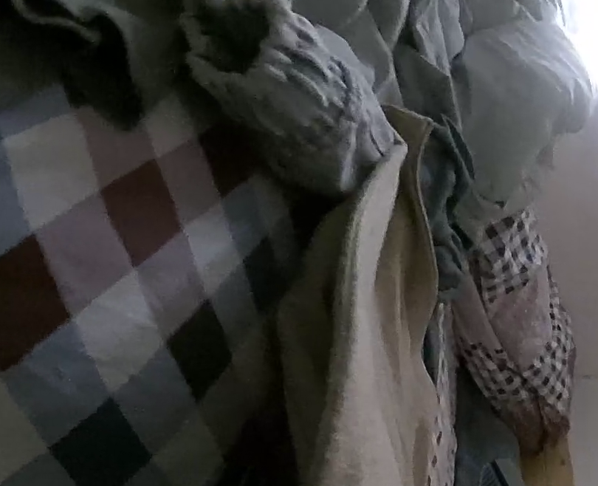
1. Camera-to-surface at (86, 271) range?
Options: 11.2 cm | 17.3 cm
11.2 cm
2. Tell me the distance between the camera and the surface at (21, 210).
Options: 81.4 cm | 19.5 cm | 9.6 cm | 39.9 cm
9.6 cm
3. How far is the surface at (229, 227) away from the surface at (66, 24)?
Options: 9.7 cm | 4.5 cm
9.7 cm
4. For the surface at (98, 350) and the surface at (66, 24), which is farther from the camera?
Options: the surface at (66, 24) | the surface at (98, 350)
the surface at (98, 350)
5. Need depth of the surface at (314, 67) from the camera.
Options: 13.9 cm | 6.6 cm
13.9 cm
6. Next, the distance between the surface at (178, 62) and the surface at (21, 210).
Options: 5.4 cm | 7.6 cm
7.6 cm
